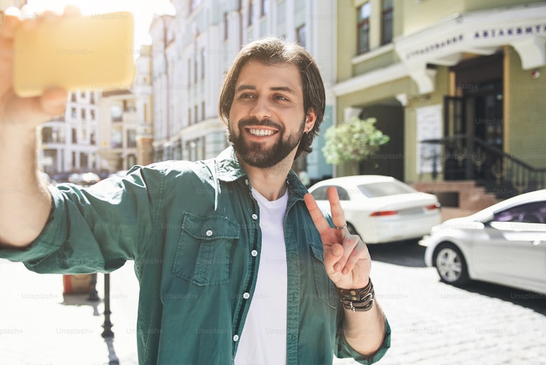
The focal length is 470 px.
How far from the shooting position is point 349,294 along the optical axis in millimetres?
1764

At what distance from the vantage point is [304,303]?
170cm

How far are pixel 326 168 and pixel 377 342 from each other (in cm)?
1999

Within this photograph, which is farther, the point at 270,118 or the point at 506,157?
the point at 506,157

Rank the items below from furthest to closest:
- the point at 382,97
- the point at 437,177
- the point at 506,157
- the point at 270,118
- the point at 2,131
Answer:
1. the point at 382,97
2. the point at 437,177
3. the point at 506,157
4. the point at 270,118
5. the point at 2,131

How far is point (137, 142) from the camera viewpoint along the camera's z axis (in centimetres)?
5858

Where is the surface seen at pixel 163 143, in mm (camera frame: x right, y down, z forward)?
(-12363, -4349, 52371)

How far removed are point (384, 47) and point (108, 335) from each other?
15875mm

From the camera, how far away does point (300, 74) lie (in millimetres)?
2030

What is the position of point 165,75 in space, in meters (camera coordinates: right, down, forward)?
(-11.75, -11.59, 51.03)

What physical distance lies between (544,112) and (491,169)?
1.97 m

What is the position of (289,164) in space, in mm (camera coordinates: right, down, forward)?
(65, -72, 1931)

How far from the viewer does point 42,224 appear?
3.99 feet

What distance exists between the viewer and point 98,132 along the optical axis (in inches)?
2657

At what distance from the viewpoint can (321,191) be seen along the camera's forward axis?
11.7 metres

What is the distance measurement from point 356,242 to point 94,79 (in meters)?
1.15

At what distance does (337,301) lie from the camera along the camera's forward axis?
182cm

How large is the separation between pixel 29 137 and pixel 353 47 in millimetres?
20559

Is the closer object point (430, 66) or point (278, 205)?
point (278, 205)

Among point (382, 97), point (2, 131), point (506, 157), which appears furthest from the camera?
point (382, 97)

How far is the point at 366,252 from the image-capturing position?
5.70 ft

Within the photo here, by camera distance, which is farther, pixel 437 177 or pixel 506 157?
pixel 437 177

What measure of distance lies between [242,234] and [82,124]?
7109 centimetres
